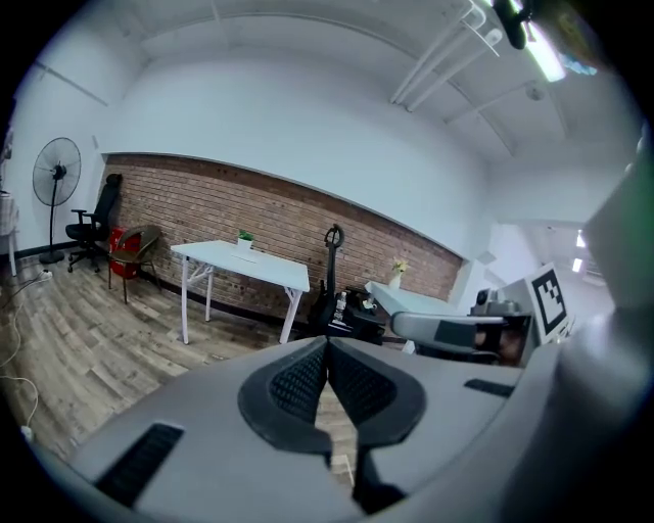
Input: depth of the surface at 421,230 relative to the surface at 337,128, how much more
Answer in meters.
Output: Around 0.34 m deeper.
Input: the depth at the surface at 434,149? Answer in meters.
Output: Approximately 1.40 m.
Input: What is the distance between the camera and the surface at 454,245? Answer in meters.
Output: The camera is 1.67 m from the surface at 454,245.
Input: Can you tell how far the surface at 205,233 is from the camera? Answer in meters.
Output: Close to 1.27 m.
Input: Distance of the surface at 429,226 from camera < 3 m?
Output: Yes.
